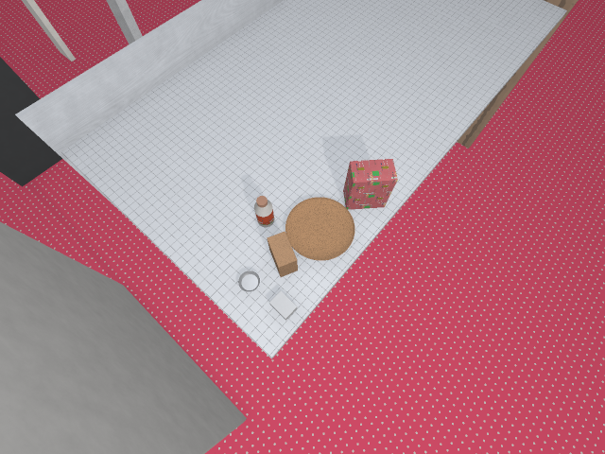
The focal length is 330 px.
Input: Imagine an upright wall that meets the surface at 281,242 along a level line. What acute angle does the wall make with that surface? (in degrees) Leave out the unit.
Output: 90
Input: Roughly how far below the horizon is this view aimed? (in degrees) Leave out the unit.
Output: 65
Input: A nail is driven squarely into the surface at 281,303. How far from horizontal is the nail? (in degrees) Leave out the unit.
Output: 90
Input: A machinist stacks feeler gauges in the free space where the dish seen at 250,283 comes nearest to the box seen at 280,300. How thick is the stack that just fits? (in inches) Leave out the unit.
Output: 2
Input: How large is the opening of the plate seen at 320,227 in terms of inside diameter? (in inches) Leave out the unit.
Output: 8
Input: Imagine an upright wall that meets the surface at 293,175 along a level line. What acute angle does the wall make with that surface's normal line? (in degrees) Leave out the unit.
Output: 0
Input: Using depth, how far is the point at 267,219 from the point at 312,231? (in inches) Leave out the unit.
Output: 6
